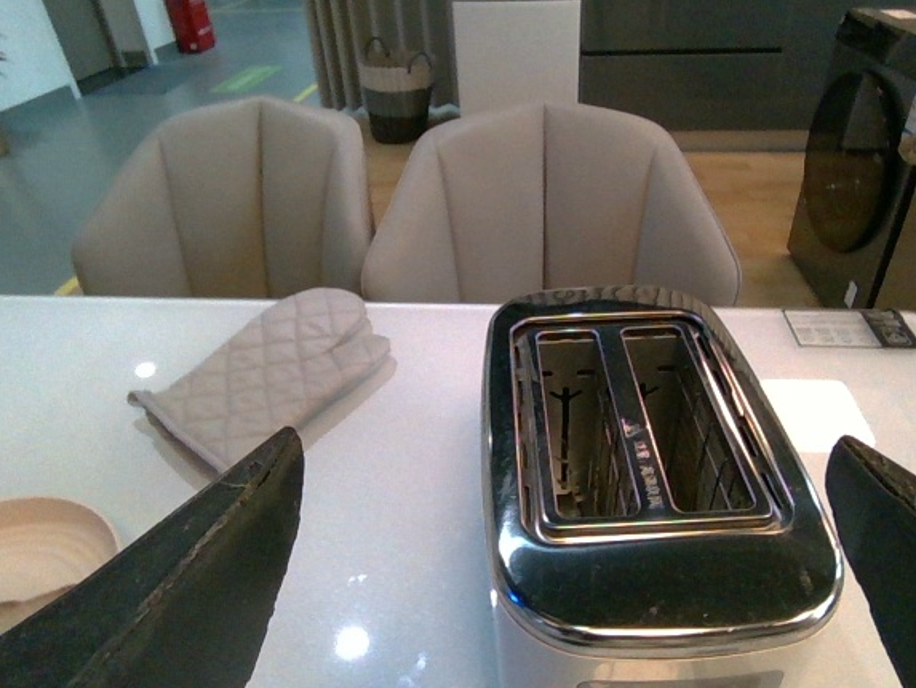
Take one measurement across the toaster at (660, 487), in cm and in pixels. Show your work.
Actual size ≈ 15.4 cm
Opposite edges: (483, 487), (812, 487)
Apparent size = 812 − 483 = 329 px
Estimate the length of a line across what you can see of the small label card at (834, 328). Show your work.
Actual size ≈ 13.5 cm
Opposite edges: (790, 327), (909, 330)
Apparent size = √((909 − 790)² + (330 − 327)²) = 119 px
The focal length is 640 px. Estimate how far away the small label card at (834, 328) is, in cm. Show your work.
Distance = focal length × actual size ÷ apparent size = 640 × 13.5 ÷ 119 = 72.6 cm
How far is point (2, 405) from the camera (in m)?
0.641
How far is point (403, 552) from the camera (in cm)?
49.2
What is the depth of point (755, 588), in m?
0.253
